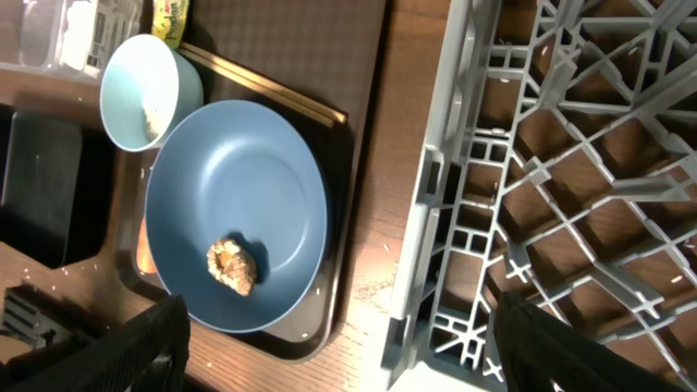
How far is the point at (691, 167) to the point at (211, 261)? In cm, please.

Estimated: 38 centimetres.

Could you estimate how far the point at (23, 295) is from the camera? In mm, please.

Looks like 508 millimetres.

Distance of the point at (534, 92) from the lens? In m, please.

Roughly 0.25 metres.

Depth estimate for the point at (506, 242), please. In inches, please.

About 10 inches.

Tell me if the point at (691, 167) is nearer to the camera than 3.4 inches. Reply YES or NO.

NO

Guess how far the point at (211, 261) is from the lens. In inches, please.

It's 14 inches away.

